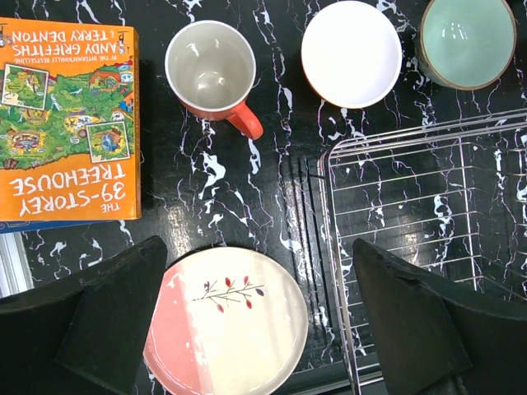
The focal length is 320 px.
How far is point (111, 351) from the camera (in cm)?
9.4
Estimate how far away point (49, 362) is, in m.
0.067
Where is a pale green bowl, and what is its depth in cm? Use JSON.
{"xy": [467, 40], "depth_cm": 40.0}
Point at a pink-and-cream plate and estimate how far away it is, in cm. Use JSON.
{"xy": [227, 335], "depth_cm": 40.7}
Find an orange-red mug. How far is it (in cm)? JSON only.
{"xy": [209, 58], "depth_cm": 34.5}
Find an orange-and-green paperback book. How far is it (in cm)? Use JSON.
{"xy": [70, 154], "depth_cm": 32.3}
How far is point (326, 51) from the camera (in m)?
0.381
